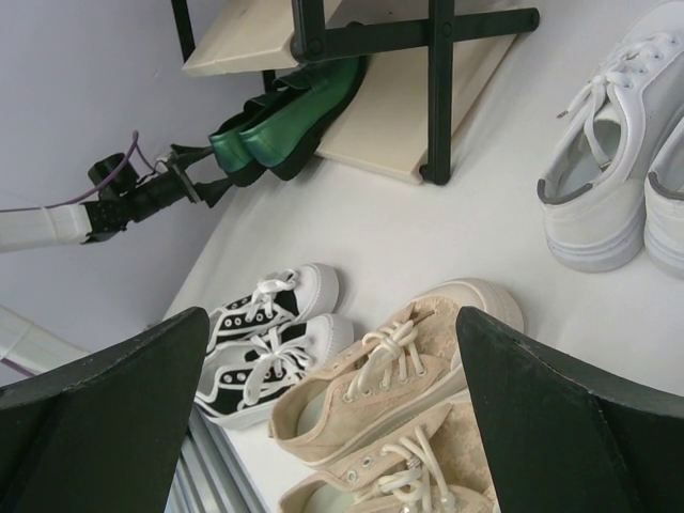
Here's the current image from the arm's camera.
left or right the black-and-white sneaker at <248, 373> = Left.
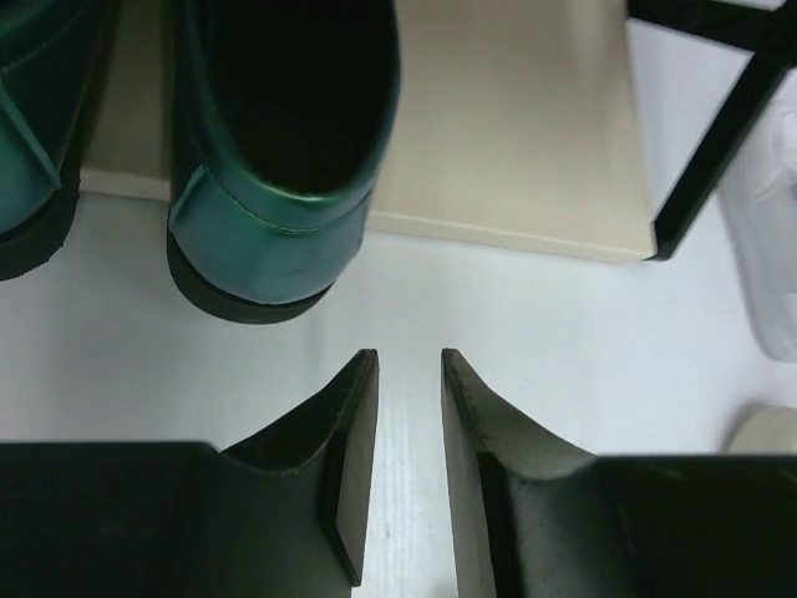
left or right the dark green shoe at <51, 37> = Left.
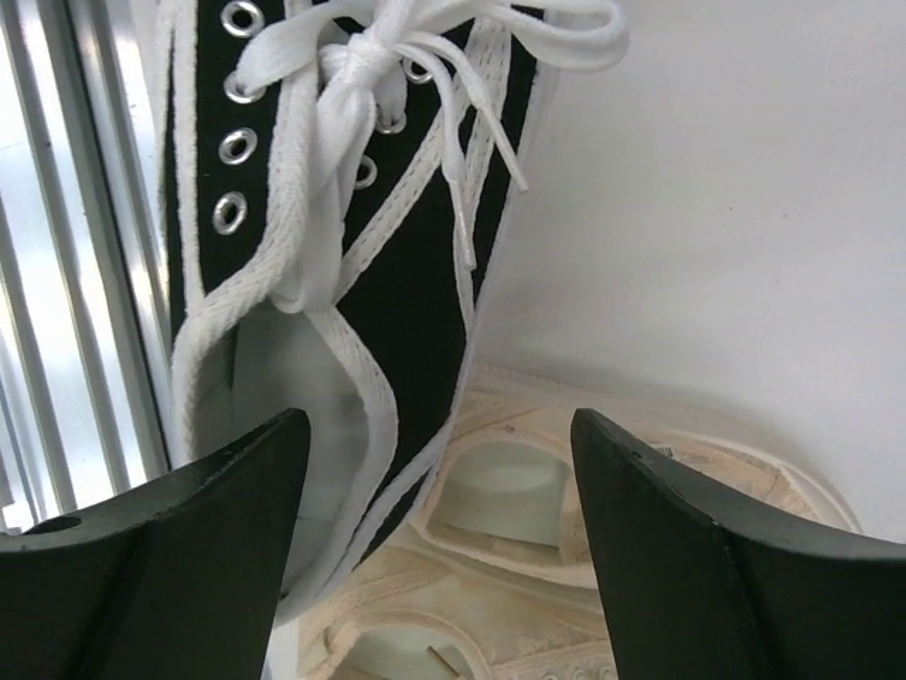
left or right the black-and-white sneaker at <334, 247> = Left.
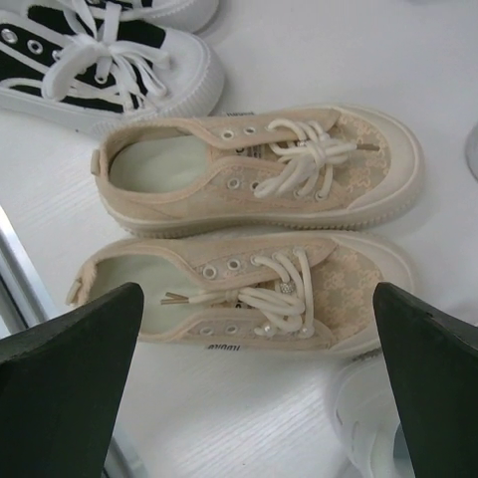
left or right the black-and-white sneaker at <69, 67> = Left.
